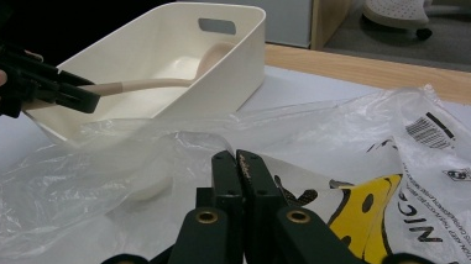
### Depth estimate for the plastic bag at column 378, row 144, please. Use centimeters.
26.9 cm

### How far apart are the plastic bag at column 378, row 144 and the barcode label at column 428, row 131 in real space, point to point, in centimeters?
4.5 cm

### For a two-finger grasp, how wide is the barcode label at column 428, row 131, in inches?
1.3 in

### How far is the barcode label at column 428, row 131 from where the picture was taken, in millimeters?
258 mm

